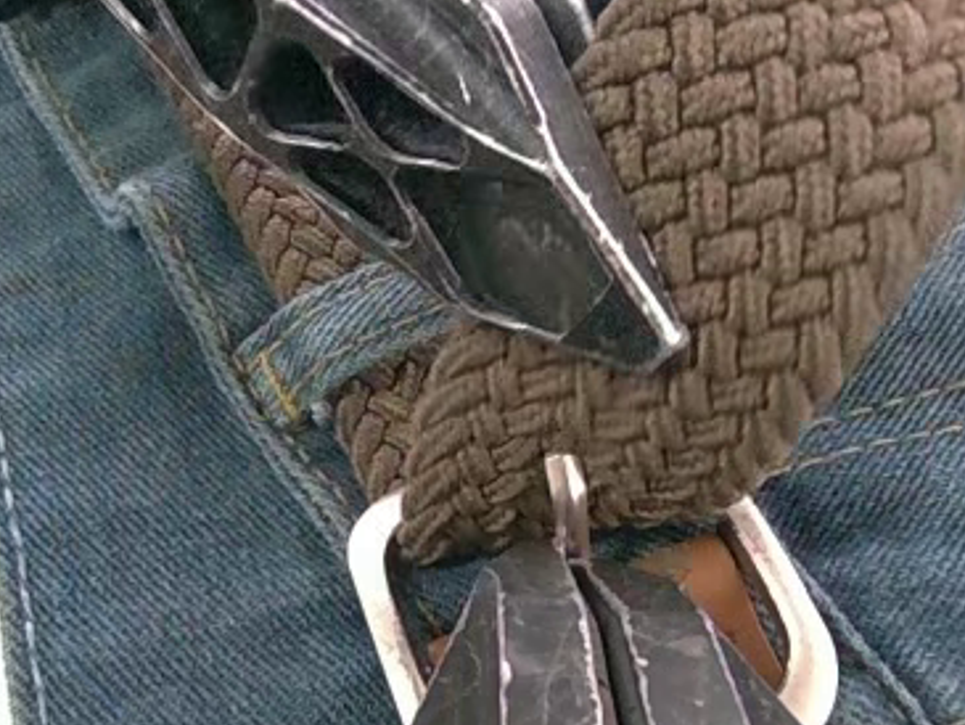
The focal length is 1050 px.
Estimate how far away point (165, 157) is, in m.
0.15
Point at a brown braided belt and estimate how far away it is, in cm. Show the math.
Location: (799, 67)
Opposite edges: (579, 82), (903, 298)
Apparent size = √((903 − 579)² + (298 − 82)²) = 389 px
True size ≈ 3.2 cm
Depth = focal length × true size ÷ apparent size = 1050 × 3.2 ÷ 389 = 8.6 cm
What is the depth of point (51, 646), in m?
0.12
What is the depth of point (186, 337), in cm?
13.8
